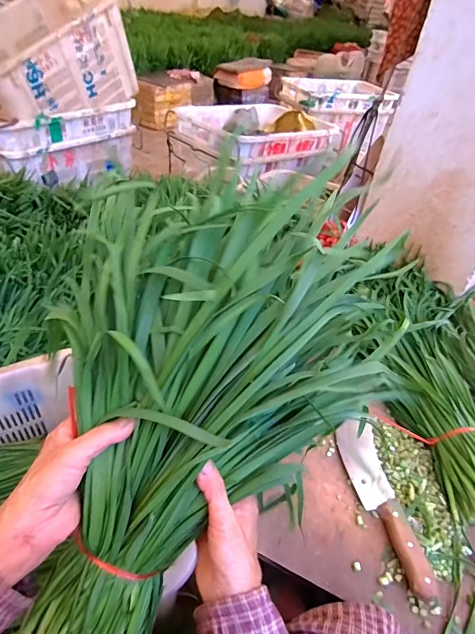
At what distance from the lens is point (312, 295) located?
1.119 feet

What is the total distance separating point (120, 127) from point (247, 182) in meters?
0.62

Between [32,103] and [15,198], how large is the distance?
56.5cm

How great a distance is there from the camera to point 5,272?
0.82 meters

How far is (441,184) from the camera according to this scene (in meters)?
0.77

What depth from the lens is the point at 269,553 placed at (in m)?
0.45

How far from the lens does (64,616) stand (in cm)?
30.3

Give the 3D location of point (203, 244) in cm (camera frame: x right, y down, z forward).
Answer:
(-2.9, -5.7, 33.2)

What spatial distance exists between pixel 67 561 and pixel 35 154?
161.0 centimetres

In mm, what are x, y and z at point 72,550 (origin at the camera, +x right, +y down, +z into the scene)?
(-148, 209, 327)

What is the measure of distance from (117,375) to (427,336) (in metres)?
0.61

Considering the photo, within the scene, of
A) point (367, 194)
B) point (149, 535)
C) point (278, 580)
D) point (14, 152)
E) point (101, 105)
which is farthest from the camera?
point (101, 105)

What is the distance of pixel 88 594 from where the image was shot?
0.30 m

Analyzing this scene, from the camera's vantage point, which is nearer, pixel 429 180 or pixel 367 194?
pixel 429 180

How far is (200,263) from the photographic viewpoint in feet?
1.08

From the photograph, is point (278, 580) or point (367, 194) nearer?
point (278, 580)

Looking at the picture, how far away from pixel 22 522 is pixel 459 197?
81.7cm

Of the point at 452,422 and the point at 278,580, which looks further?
the point at 278,580

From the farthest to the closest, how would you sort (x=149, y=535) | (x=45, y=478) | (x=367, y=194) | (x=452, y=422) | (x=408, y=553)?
(x=367, y=194)
(x=452, y=422)
(x=408, y=553)
(x=149, y=535)
(x=45, y=478)

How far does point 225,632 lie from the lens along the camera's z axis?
277mm

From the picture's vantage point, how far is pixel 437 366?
2.127 ft

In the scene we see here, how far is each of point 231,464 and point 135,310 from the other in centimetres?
15.9

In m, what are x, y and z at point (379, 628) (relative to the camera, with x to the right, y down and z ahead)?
(0.142, 0.312, 0.369)
